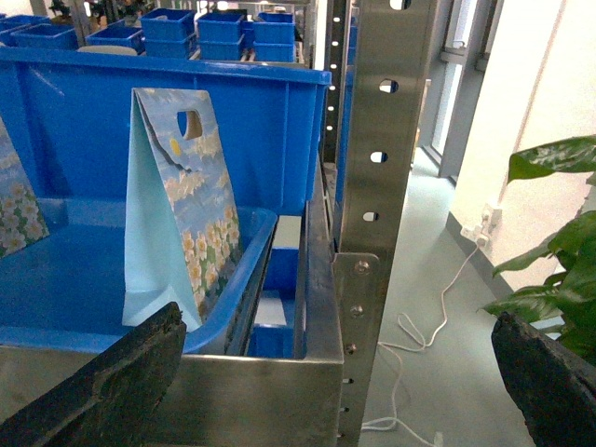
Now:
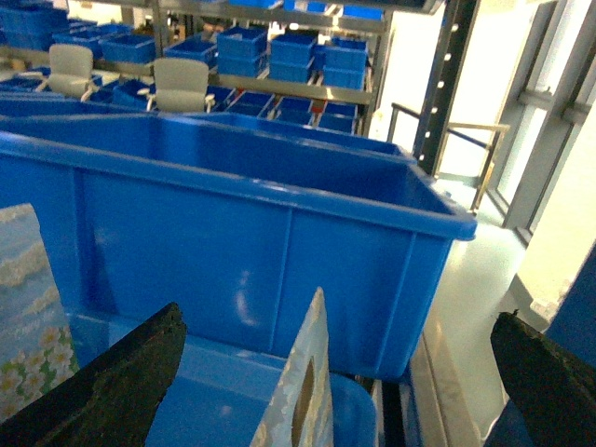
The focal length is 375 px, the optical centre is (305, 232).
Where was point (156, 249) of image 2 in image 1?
[96, 129]
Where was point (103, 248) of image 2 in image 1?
[52, 137]
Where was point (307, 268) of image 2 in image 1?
hidden
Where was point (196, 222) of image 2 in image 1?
[124, 100]
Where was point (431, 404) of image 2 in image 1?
[322, 217]
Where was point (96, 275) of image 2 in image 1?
[48, 162]
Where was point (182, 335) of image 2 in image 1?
on the gripper
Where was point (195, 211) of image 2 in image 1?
[122, 91]
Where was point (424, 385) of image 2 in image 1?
[319, 211]
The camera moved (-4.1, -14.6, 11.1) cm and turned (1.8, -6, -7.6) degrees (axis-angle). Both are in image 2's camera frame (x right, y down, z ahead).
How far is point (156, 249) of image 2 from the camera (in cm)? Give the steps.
In image 1: (96, 129)
Lens distortion: small
With the camera's turn undone = (96, 129) rotated by (-1.8, 6, 7.6) degrees = (160, 124)
Shift in y = 124 - 249 = -125 px
Pixels from centre = 124 - 232 = -108 px
Depth = (focal length * move down - pixels from centre * move ahead) / shift = (375 * (-14.6) - (-108) * 11.1) / (-125) = (-5475 - (-1198.8)) / (-125) = -4276.2 / (-125) = 34.2 cm
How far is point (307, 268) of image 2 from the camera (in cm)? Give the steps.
In image 1: hidden, so can't triangulate
Depth by eye ≈ 31.8 cm
